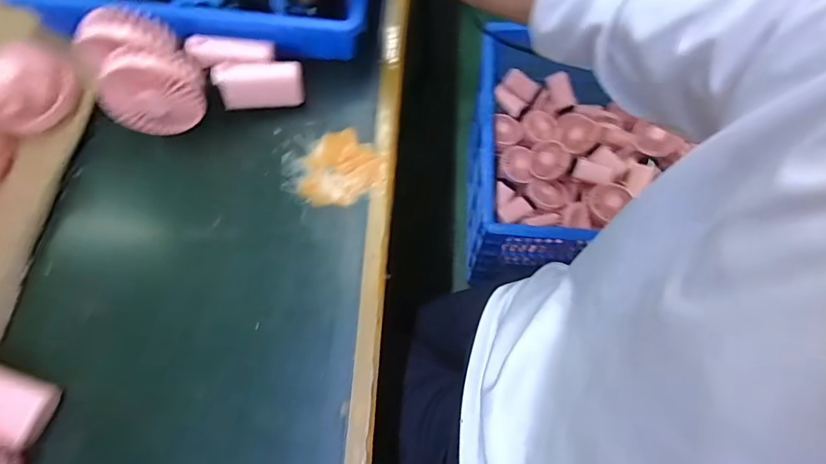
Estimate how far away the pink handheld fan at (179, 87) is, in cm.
42.9
